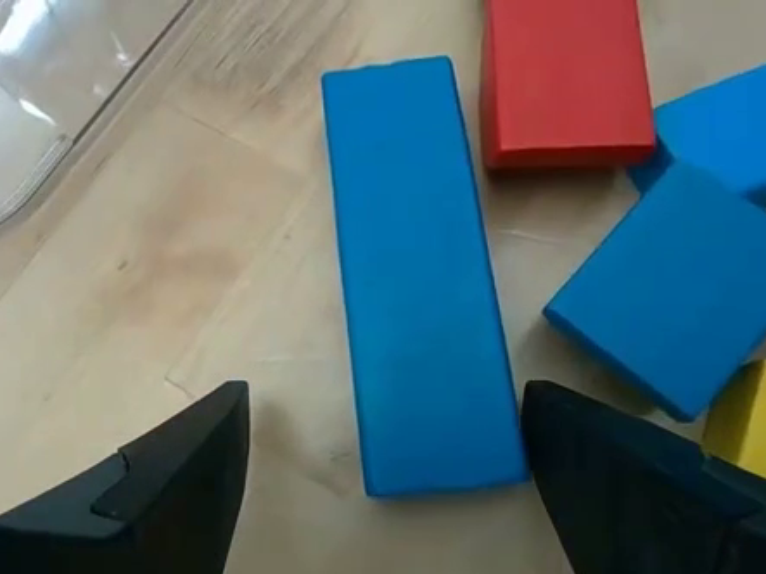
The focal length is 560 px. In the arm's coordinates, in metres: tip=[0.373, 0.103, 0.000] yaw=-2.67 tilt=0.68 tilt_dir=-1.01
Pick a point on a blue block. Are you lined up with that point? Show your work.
Blue block: at (678, 284)
Where the gripper would land, going straight down: (381, 414)
Error right in the image ≈ 0.051 m
Error up in the image ≈ 0.019 m
Image right, in the arm's axes = (cos(yaw), sin(yaw)) = (cos(-2.67), sin(-2.67)) = (-0.891, -0.454)
Image up, in the arm's axes = (-sin(yaw), cos(yaw)) = (0.454, -0.891)
Move = error right × image right + error up × image up = 0.051 × (-0.891, -0.454) + 0.019 × (0.454, -0.891) = (-0.037, -0.040) m
New position = tip + move = (0.373, 0.103) + (-0.037, -0.040) = (0.336, 0.063) m
Length of the move = √((-0.037)² + (-0.040)²) = 0.054 m
Lined up (within 0.02 m)? 0.054 ≥ 0.02, so no
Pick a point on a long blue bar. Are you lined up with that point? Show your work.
Long blue bar: at (415, 260)
Where the gripper would land, going straight down: (381, 414)
Error right in the image ≈ 0.007 m
Error up in the image ≈ 0.027 m
Image right, in the arm's axes = (cos(yaw), sin(yaw)) = (cos(-2.67), sin(-2.67)) = (-0.891, -0.454)
Image up, in the arm's axes = (-sin(yaw), cos(yaw)) = (0.454, -0.891)
Move = error right × image right + error up × image up = 0.007 × (-0.891, -0.454) + 0.027 × (0.454, -0.891) = (0.006, -0.027) m
New position = tip + move = (0.373, 0.103) + (0.006, -0.027) = (0.379, 0.076) m
Length of the move = √(0.006² + (-0.027)²) = 0.028 m
Lined up (within 0.02 m)? 0.028 ≥ 0.02, so no
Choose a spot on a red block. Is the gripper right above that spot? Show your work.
Red block: at (559, 78)
Where the gripper would land, going straight down: (381, 414)
Error right in the image ≈ 0.037 m
Error up in the image ≈ 0.063 m
Image right, in the arm's axes = (cos(yaw), sin(yaw)) = (cos(-2.67), sin(-2.67)) = (-0.891, -0.454)
Image up, in the arm's axes = (-sin(yaw), cos(yaw)) = (0.454, -0.891)
Move = error right × image right + error up × image up = 0.037 × (-0.891, -0.454) + 0.063 × (0.454, -0.891) = (-0.004, -0.073) m
New position = tip + move = (0.373, 0.103) + (-0.004, -0.073) = (0.369, 0.030) m
Length of the move = √((-0.004)² + (-0.073)²) = 0.073 m
Lined up (within 0.02 m)? 0.073 ≥ 0.02, so no
